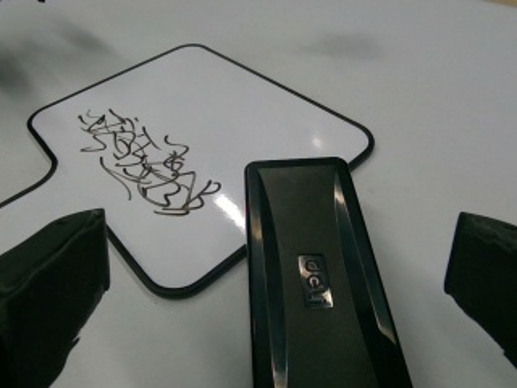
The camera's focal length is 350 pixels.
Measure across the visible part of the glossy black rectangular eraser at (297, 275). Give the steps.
True span ~ 4.7 cm
Endpoints: (250, 278), (377, 271)
Apparent span = sqrt((377 - 250)**2 + (278 - 271)**2) = 127 px
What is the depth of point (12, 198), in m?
0.209
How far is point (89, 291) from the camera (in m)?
0.075
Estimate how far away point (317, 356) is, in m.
0.111
